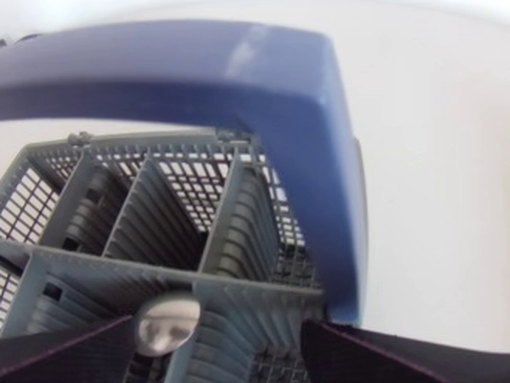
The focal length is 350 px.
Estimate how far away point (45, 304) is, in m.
0.186
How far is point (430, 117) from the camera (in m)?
0.282
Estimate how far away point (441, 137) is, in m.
0.267
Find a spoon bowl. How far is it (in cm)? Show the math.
Pixel: (163, 323)
Opposite edges: (158, 297), (176, 350)
Size in pixels = √((176 − 158)² + (350 − 297)²) = 56 px
True size ≈ 2.4 cm
Depth = focal length × true size ÷ size in pixels = 350 × 2.4 ÷ 56 = 15.0 cm
